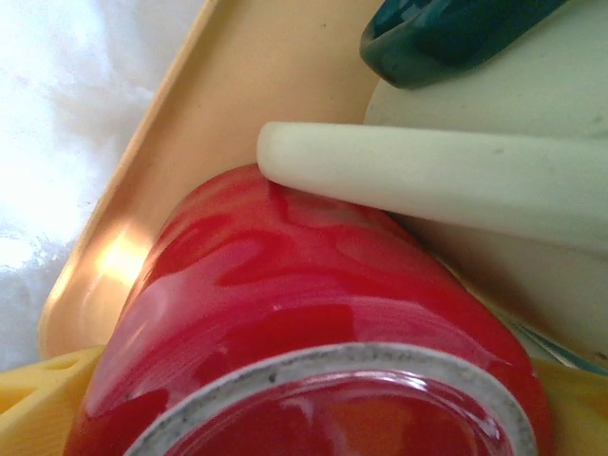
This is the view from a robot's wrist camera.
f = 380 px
> What's the distance to the glossy glazed red mug from the camera position?
A. 8.3 cm B. 1.6 cm C. 2.7 cm D. 4.7 cm
D.
